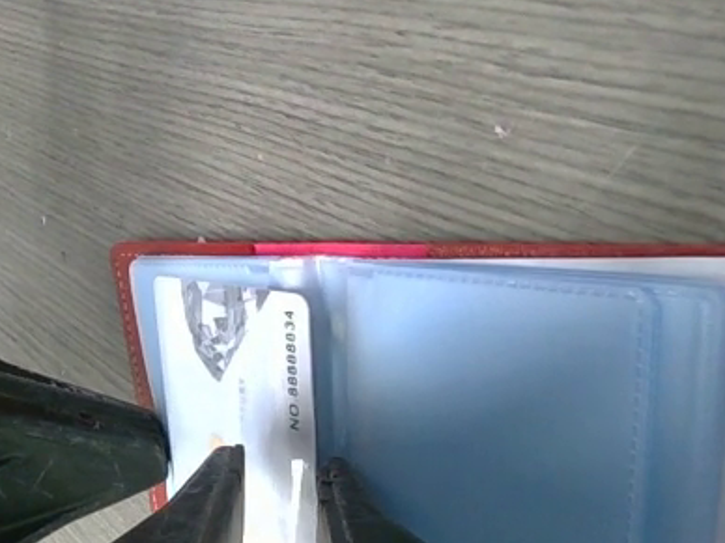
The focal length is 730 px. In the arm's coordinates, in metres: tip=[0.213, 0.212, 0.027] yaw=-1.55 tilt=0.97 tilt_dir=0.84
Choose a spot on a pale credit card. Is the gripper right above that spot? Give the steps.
Pale credit card: at (236, 351)
Going straight down, the gripper lands at: (297, 459)
Offset right in the image ~ -0.018 m
Offset up in the image ~ 0.020 m
Image right, in the arm's axes = (cos(yaw), sin(yaw)) = (cos(-1.55), sin(-1.55)) = (0.021, -1.000)
Image up, in the arm's axes = (-sin(yaw), cos(yaw)) = (1.000, 0.021)
Move = offset right * image right + offset up * image up = -0.018 * (0.021, -1.000) + 0.020 * (1.000, 0.021) = (0.020, 0.018) m
Target = tip + move = (0.213, 0.212) + (0.020, 0.018) = (0.233, 0.230) m
Distance to move = sqrt(0.020**2 + 0.018**2) = 0.027 m
Lined up (within 0.02 m)? 0.027 >= 0.02, so no
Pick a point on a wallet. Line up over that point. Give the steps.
Wallet: at (572, 415)
Going straight down, the gripper lands at: (297, 459)
Offset right in the image ~ 0.056 m
Offset up in the image ~ 0.023 m
Image right, in the arm's axes = (cos(yaw), sin(yaw)) = (cos(-1.55), sin(-1.55)) = (0.021, -1.000)
Image up, in the arm's axes = (-sin(yaw), cos(yaw)) = (1.000, 0.021)
Move = offset right * image right + offset up * image up = 0.056 * (0.021, -1.000) + 0.023 * (1.000, 0.021) = (0.024, -0.056) m
Target = tip + move = (0.213, 0.212) + (0.024, -0.056) = (0.237, 0.156) m
Distance to move = sqrt(0.024**2 + (-0.056)**2) = 0.061 m
Already lined up (within 0.02 m)? 0.061 >= 0.02, so no
